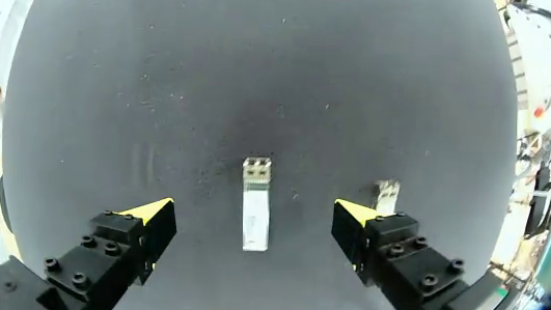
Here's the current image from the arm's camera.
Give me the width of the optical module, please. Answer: Roughly 0.6 inches
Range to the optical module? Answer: Roughly 4.7 inches
